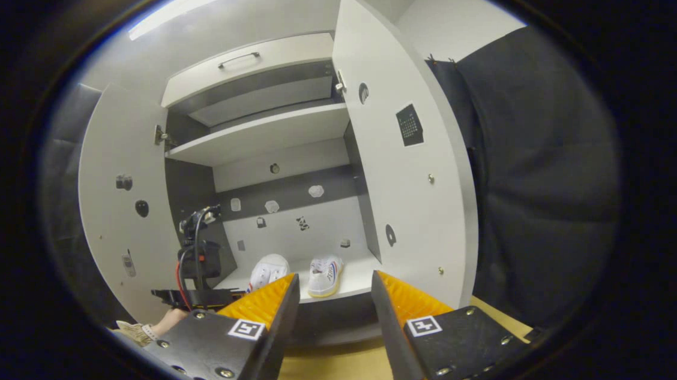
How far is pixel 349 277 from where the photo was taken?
17.52 inches

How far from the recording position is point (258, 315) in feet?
0.25

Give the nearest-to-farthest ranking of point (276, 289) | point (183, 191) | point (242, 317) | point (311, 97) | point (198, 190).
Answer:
point (242, 317) < point (276, 289) < point (183, 191) < point (198, 190) < point (311, 97)

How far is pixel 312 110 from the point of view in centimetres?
39.2

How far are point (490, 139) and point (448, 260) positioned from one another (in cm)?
98.7

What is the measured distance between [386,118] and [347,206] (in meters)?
0.48

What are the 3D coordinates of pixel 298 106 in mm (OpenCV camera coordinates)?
(-143, -348, 632)

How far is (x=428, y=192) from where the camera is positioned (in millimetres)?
159

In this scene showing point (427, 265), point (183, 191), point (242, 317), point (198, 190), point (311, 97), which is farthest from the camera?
point (311, 97)

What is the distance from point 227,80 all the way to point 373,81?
15.44 inches

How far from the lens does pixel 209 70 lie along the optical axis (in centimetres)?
33.6

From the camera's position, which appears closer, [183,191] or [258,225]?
[183,191]

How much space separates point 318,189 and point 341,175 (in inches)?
3.80

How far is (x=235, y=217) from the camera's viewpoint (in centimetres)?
62.1

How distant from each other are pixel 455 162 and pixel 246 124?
426mm

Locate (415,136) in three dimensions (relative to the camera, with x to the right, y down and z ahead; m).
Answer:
(0.069, -0.054, 0.156)

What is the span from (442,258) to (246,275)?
0.61 metres

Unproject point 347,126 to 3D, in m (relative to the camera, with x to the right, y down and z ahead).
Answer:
(0.028, -0.209, 0.533)

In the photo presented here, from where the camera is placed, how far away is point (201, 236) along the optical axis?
45.6 cm

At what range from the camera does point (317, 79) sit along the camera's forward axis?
476 millimetres

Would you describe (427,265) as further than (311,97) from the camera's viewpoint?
No

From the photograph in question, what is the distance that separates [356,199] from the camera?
2.161 feet

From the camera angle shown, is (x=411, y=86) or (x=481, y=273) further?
(x=481, y=273)
